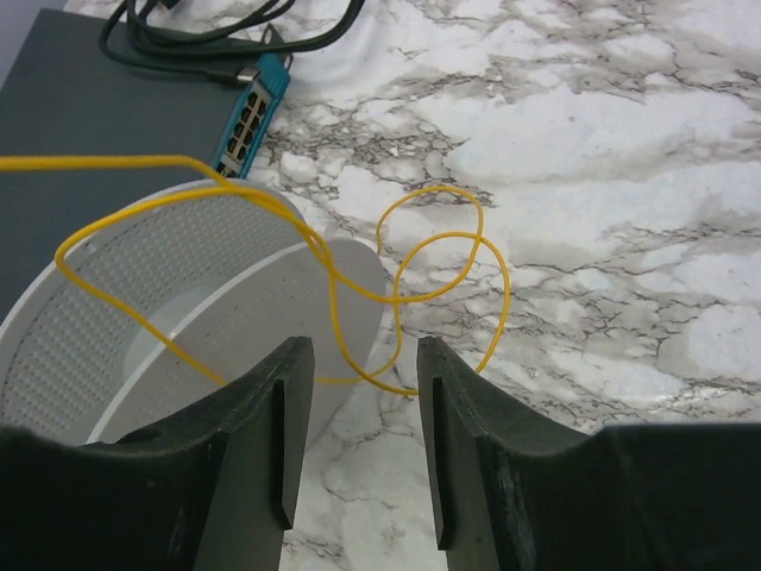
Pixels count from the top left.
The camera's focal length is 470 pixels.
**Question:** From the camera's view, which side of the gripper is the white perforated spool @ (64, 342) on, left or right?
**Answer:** left

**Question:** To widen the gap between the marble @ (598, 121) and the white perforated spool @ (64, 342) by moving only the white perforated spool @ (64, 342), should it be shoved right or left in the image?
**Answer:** left

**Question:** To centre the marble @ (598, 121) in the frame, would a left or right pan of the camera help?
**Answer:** right

